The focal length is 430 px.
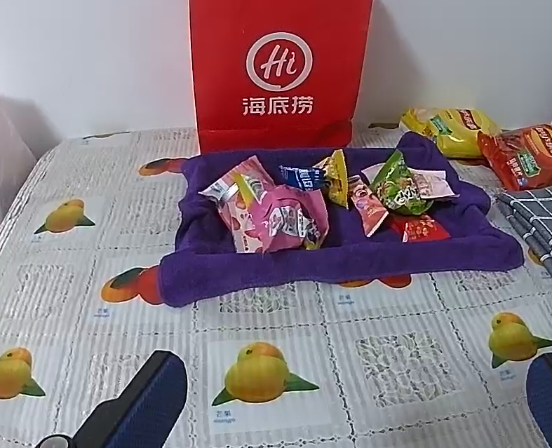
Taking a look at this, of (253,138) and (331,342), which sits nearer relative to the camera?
(331,342)

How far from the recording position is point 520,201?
0.493m

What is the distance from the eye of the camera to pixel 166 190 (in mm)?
568

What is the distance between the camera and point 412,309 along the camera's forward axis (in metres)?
0.404

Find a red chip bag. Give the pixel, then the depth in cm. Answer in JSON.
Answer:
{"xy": [536, 155], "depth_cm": 56.6}

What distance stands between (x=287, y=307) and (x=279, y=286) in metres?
0.028

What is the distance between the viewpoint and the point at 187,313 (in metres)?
0.406

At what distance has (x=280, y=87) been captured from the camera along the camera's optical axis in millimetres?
554

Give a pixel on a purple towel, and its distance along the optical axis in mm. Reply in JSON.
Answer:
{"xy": [337, 268], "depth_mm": 422}

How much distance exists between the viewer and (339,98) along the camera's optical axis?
1.884ft

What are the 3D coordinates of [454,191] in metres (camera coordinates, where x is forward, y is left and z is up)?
(0.507, -0.223, 0.043)

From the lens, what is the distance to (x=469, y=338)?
369mm

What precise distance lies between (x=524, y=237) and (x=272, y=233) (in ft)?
1.054

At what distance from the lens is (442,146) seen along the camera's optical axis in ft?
2.003

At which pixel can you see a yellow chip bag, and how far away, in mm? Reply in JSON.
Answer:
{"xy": [445, 124], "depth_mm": 625}

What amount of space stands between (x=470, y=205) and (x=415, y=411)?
27.3 cm

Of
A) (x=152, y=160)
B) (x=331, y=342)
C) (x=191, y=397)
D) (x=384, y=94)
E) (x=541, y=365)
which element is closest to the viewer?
(x=541, y=365)

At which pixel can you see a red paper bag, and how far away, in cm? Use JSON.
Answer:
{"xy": [280, 57], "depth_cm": 52.3}

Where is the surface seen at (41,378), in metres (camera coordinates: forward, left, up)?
(0.339, 0.224, -0.137)

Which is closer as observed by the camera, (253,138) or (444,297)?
(444,297)

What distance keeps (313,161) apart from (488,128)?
1.037 ft
